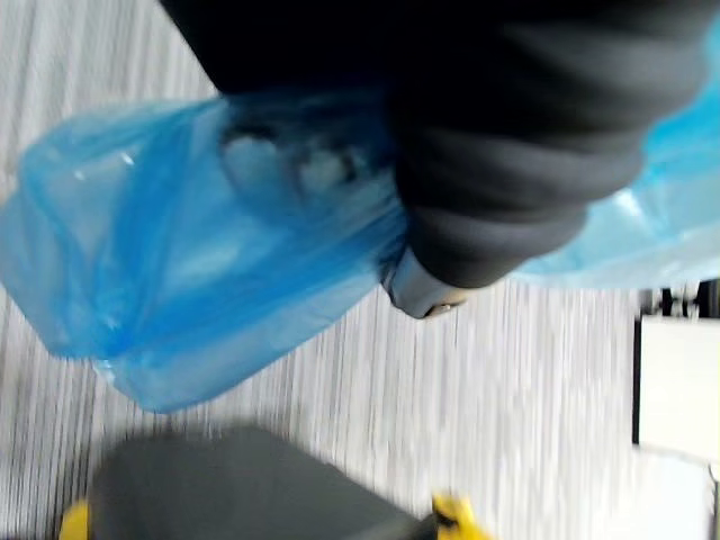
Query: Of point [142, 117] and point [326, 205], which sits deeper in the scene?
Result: Probably point [142, 117].
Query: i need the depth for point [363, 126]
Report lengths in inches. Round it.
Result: Maybe 3 in.
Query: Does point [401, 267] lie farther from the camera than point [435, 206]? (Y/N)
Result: Y
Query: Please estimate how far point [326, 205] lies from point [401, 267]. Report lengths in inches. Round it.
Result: Just about 1 in.
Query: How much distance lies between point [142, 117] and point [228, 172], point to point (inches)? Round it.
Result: I'd say 2 in.
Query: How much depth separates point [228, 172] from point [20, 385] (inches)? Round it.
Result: My estimate is 15 in.
